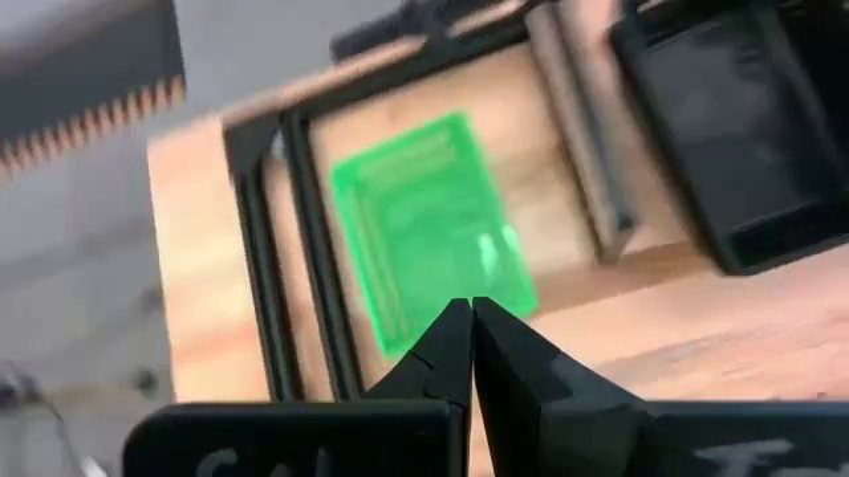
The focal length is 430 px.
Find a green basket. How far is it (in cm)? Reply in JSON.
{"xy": [431, 240], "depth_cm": 36.3}
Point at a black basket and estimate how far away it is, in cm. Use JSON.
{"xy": [723, 92], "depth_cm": 28.2}
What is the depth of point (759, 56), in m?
0.278
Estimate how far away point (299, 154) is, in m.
0.388
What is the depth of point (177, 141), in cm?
43.6
